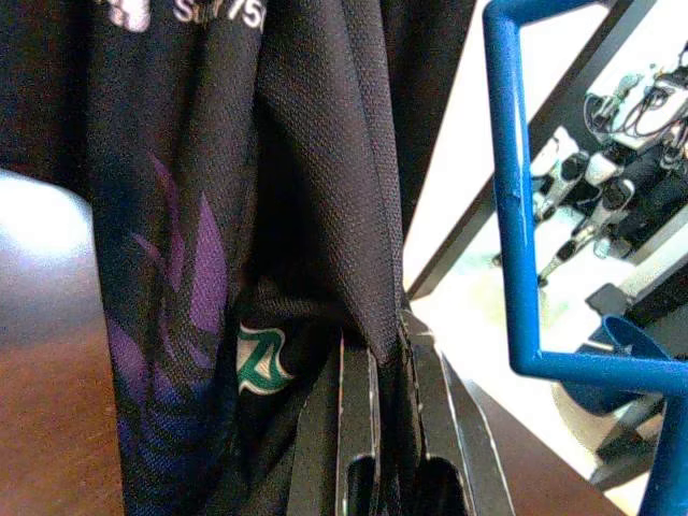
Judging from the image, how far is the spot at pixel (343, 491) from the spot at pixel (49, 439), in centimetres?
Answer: ~20.2 cm
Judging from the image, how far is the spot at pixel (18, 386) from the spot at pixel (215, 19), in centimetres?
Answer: ~22.1 cm
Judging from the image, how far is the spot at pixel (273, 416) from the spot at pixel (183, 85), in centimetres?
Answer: ~7.7 cm
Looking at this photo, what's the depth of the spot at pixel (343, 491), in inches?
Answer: ~2.4 in
